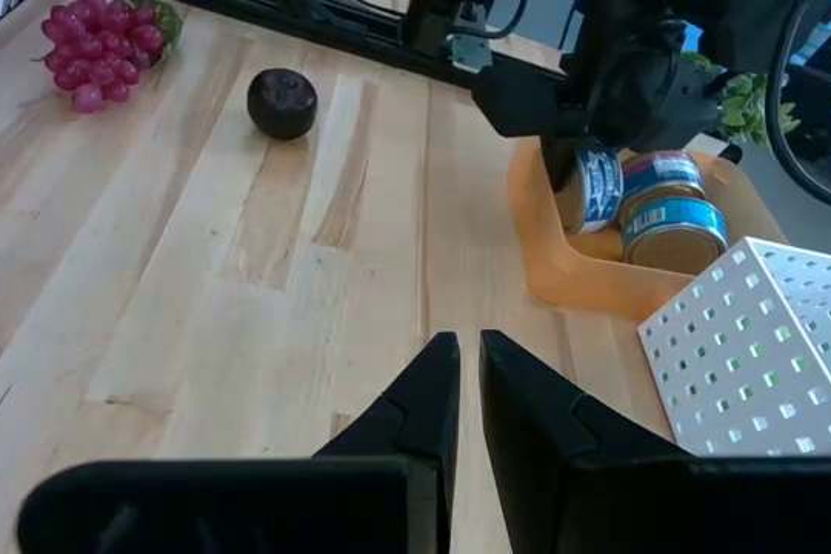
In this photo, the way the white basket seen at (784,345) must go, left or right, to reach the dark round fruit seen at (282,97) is left.
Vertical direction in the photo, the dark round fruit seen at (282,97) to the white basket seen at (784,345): down.
